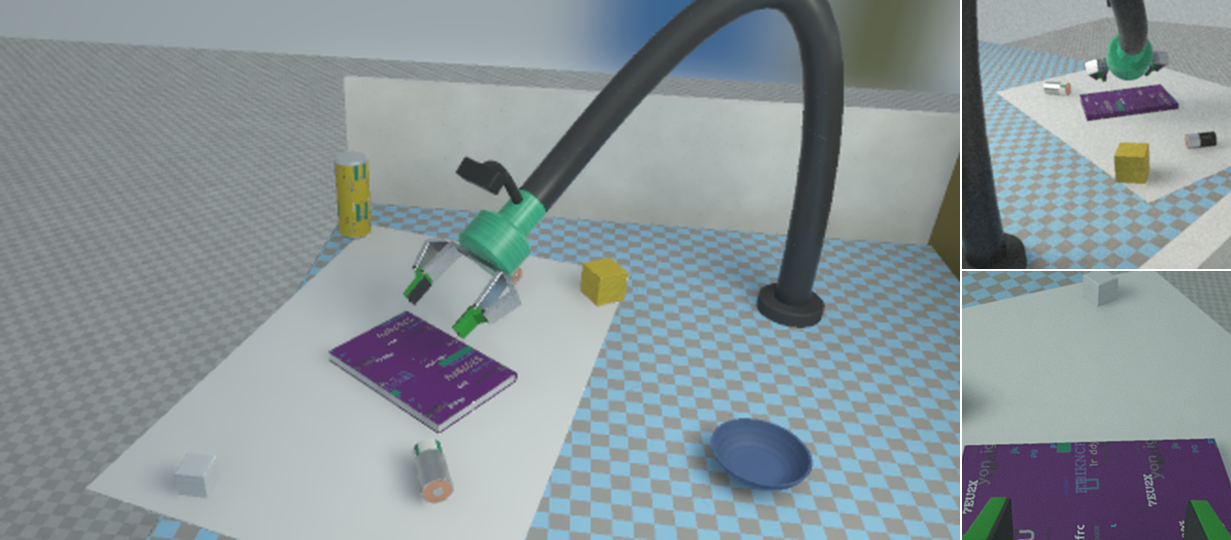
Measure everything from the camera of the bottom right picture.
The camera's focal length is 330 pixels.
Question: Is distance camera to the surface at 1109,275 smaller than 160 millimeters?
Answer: No

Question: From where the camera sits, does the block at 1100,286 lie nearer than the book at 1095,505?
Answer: No

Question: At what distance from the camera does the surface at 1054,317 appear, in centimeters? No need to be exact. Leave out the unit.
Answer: 39

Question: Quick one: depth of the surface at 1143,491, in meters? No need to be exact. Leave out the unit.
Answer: 0.23

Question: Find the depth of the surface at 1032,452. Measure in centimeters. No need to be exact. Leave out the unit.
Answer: 25

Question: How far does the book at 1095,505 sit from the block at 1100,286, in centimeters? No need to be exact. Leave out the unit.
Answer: 26

